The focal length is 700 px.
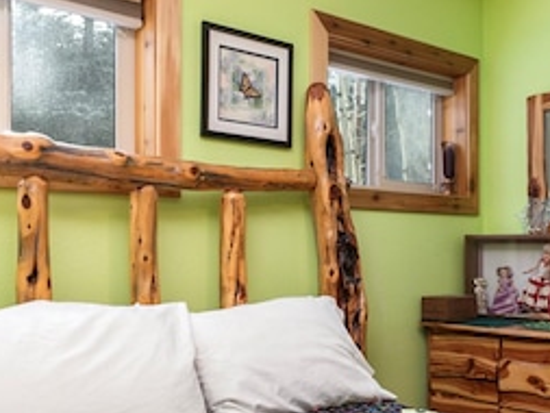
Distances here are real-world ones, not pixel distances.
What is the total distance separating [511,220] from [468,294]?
42 cm

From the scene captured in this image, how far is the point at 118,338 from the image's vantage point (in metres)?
1.81

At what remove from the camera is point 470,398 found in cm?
278

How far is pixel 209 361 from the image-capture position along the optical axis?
1.96 m

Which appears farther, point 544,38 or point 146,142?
point 544,38

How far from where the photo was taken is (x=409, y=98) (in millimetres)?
3353

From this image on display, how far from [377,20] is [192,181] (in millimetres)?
1257

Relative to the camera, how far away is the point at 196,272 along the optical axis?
2413 mm

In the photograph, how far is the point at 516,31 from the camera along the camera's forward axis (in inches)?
130

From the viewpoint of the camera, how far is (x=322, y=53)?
2.82 m

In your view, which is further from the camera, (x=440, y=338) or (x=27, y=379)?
(x=440, y=338)

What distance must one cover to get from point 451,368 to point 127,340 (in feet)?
5.22

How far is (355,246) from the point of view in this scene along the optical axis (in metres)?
2.68

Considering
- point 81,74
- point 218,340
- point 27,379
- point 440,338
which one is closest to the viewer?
point 27,379

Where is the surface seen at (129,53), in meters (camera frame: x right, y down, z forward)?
(-0.49, -0.52, 2.48)

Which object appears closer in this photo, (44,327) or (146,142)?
(44,327)

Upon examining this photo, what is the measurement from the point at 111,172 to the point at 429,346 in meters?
1.66

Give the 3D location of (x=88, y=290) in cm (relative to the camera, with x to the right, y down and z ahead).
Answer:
(-57, 26, 218)

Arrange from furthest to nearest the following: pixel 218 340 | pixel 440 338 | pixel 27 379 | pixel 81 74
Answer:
pixel 440 338, pixel 81 74, pixel 218 340, pixel 27 379

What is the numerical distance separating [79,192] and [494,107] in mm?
2113

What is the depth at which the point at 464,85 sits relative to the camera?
133 inches

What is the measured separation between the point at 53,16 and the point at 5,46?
19cm

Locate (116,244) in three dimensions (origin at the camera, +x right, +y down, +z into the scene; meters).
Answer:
(-0.49, 0.12, 2.25)
